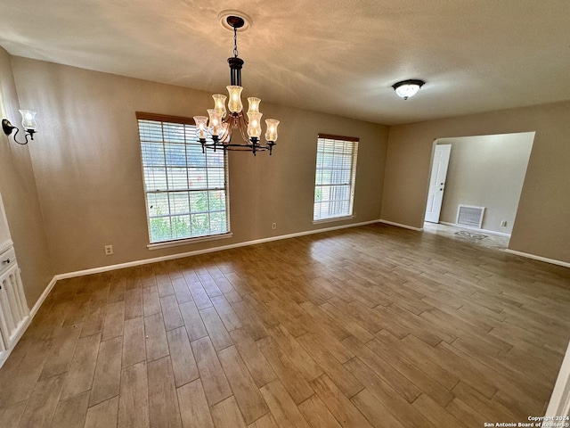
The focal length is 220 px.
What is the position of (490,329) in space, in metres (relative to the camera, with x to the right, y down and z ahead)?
(1.90, 1.07, 2.03)

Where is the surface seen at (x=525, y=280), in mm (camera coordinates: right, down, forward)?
(3255, 900, 2969)

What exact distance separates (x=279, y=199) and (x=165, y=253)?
2131 mm

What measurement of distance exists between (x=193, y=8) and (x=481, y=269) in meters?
4.57

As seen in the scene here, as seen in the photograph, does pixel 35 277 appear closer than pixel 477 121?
Yes

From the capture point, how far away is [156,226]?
3.27 m

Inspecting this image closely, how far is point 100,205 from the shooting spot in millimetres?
2828

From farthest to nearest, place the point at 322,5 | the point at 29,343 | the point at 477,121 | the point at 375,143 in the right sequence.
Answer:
the point at 375,143 > the point at 477,121 > the point at 29,343 > the point at 322,5

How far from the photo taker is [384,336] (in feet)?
6.34

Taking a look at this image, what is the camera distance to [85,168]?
270cm

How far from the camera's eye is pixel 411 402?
1.38 metres

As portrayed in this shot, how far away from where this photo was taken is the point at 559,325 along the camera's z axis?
6.89ft

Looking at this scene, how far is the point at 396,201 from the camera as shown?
5.70 meters

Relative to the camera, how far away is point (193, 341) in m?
1.83

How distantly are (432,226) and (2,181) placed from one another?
7.37 metres

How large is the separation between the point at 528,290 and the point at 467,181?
3.75m

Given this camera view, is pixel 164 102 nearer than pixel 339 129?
Yes

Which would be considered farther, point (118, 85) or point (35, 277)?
point (118, 85)

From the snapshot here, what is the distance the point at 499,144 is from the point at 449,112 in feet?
6.78

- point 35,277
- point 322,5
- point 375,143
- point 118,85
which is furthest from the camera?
point 375,143

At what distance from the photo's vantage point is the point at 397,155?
5562mm

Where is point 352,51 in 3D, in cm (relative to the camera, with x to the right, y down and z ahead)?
(63, -152, 205)

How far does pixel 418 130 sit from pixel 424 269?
350 cm
